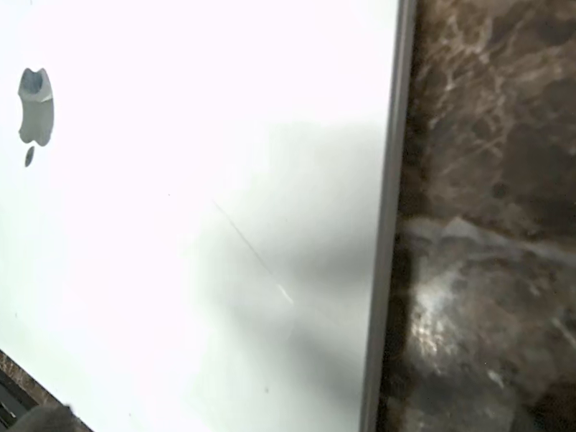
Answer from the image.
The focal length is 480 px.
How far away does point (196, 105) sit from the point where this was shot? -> That's 5.3 inches.
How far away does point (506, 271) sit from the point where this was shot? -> That's 4.0 inches.
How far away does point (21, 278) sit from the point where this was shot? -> That's 8.5 inches.
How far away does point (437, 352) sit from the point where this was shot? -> That's 4.4 inches.
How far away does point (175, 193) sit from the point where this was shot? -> That's 5.7 inches.
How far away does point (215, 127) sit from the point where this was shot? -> That's 5.2 inches.
